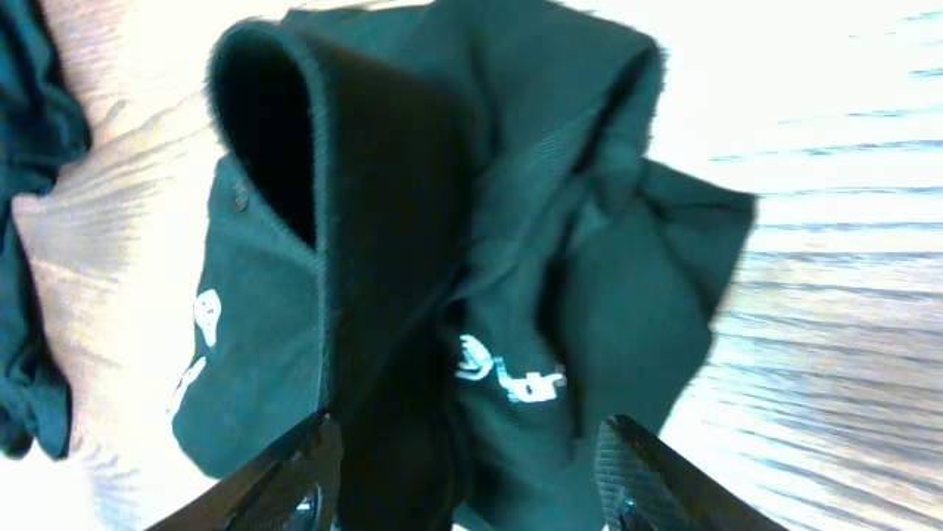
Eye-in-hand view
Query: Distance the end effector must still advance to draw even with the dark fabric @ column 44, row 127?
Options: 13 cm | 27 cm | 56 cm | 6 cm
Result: 27 cm
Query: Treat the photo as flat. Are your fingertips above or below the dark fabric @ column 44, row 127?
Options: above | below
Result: below
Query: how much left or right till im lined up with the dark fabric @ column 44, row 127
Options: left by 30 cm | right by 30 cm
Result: left by 30 cm
